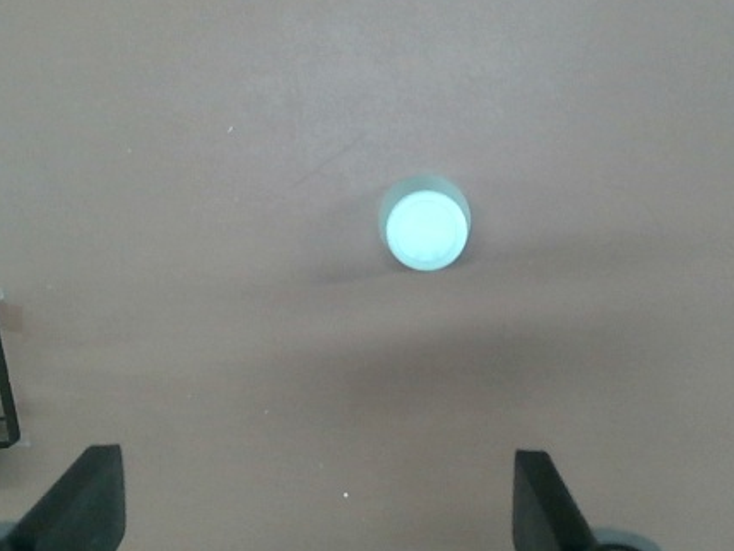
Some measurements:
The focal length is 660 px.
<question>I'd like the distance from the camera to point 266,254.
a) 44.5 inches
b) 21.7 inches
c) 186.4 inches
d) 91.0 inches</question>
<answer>b)</answer>
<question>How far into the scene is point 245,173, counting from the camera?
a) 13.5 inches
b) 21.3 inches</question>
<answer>b)</answer>
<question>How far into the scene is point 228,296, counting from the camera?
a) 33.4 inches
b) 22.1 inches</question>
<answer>b)</answer>
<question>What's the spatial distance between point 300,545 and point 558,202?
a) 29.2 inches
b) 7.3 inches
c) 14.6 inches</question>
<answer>c)</answer>
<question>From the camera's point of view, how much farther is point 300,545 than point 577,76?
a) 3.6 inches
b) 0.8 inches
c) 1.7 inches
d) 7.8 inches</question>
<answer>a)</answer>
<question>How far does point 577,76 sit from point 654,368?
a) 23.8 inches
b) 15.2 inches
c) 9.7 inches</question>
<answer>c)</answer>
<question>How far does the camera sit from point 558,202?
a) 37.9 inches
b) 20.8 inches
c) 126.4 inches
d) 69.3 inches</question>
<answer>b)</answer>
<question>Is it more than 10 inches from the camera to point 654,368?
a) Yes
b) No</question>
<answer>a)</answer>
